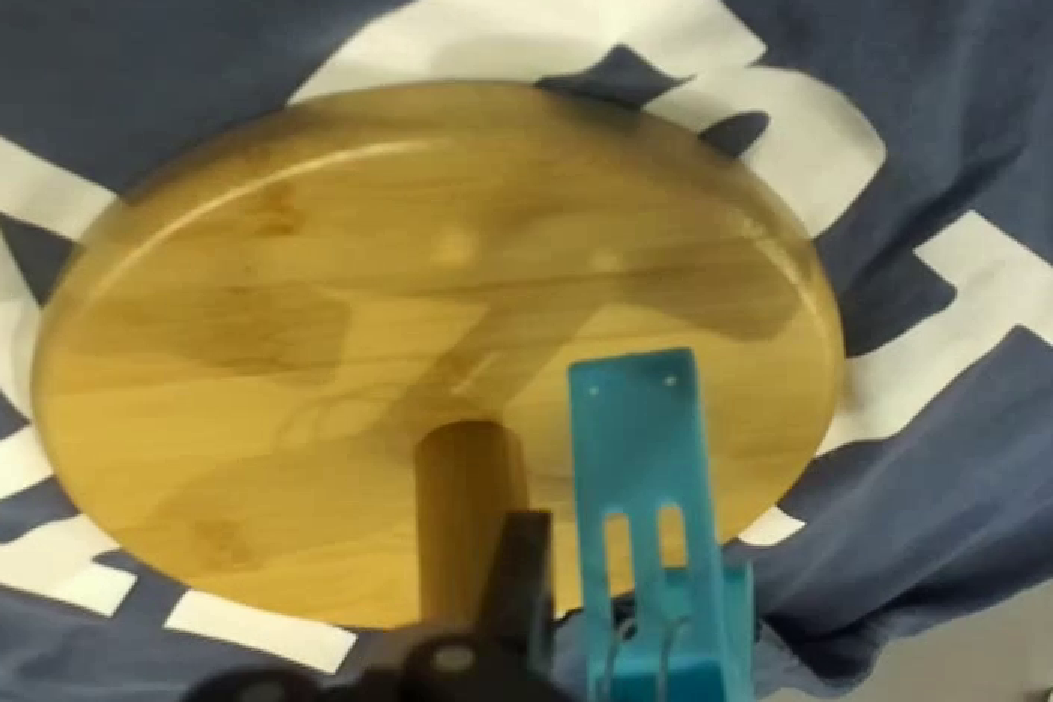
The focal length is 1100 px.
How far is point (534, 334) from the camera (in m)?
0.206
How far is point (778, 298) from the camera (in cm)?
20.8
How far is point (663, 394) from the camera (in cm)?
18.8
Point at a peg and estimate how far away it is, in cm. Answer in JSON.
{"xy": [470, 522], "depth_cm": 21.0}
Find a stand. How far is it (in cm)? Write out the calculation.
Position in the image: (400, 286)
Opposite edges: (33, 395), (837, 308)
Size in the image = √((837 − 33)² + (395 − 308)²) = 809 px
Real size ≈ 15.1 cm
Depth = focal length × real size / size in the image = 1100 × 15.1 / 809 = 20.5 cm
